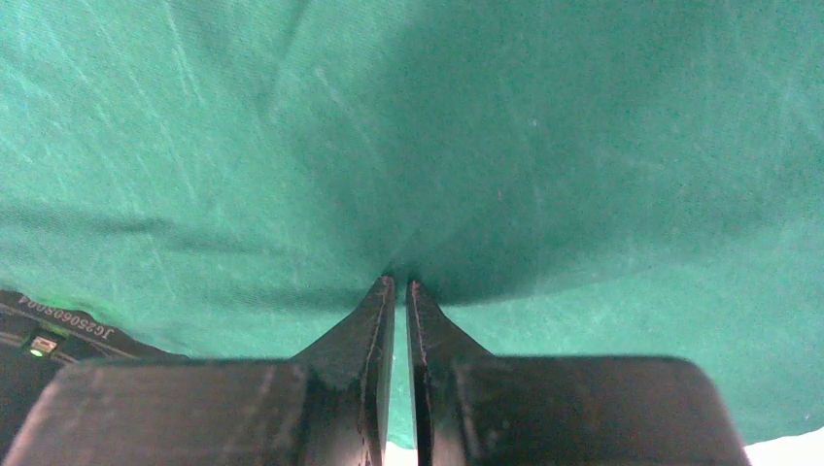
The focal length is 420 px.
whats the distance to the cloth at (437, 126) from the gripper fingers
Around 6.4 cm to the cloth at (437, 126).

